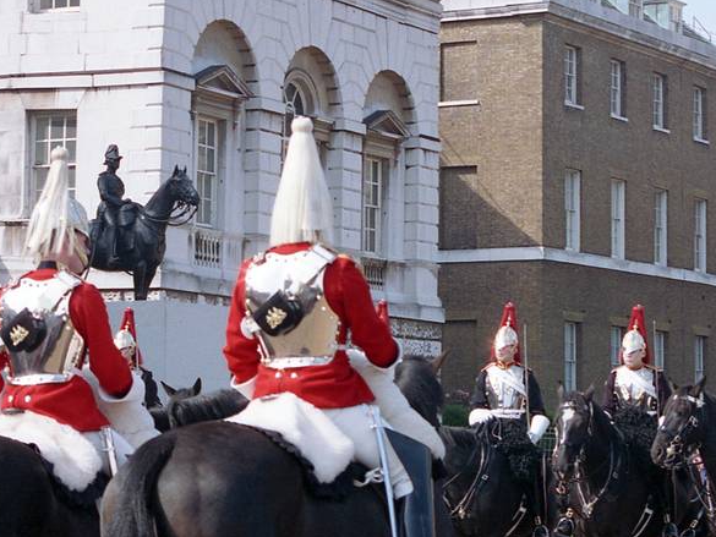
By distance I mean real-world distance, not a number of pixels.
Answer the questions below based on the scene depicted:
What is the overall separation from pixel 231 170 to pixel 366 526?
3380 cm

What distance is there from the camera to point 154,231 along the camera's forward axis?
31.5 m

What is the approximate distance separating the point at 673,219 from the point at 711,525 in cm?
4330

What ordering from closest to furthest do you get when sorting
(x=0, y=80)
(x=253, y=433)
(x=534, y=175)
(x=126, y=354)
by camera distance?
1. (x=253, y=433)
2. (x=126, y=354)
3. (x=0, y=80)
4. (x=534, y=175)

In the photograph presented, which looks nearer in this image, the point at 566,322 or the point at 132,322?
the point at 132,322

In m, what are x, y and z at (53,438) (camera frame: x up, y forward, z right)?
(-0.81, 10.67, -1.45)

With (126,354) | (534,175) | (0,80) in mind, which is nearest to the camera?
(126,354)

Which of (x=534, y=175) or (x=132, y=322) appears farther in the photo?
(x=534, y=175)

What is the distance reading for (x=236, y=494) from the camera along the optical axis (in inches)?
365

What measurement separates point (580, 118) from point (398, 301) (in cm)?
1130

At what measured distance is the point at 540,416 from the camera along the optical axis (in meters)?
21.3

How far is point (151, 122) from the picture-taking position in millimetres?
40549

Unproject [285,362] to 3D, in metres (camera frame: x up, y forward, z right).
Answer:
(-0.43, 10.31, -0.33)

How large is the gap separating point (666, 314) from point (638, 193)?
3694 millimetres

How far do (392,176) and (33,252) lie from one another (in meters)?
37.9

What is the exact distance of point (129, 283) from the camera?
1553 inches

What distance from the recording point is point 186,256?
41.6m

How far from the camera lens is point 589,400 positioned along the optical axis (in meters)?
19.6

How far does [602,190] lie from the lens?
58.5m

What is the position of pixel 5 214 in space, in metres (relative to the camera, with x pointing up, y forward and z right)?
(0.99, 41.35, -6.49)

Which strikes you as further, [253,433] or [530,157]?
[530,157]

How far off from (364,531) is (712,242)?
184 ft

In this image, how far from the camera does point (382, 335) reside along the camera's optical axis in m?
10.3
